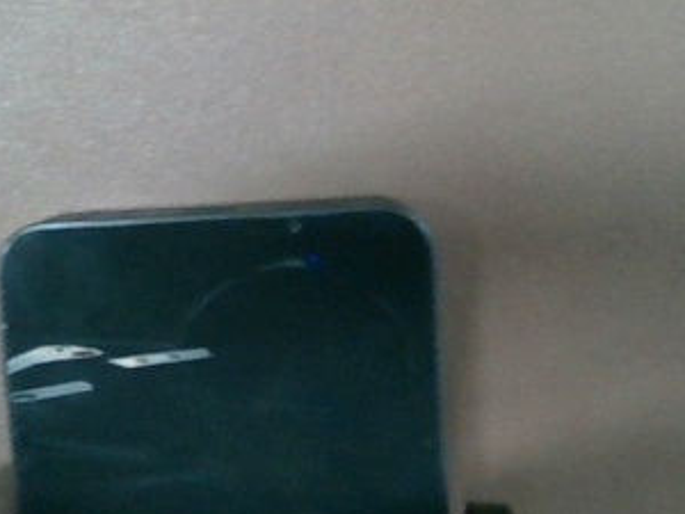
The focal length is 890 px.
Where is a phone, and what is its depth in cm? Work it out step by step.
Position in the image: (222, 368)
Edges: (14, 464), (442, 441)
Span in pixels = √((442 − 14)² + (464 − 441)²) = 429 px
Actual span ≈ 7.2 cm
Distance = focal length × actual span ÷ span in pixels = 890 × 7.2 ÷ 429 = 14.9 cm
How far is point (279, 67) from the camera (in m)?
0.157
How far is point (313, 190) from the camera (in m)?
0.158
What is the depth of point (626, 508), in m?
0.156
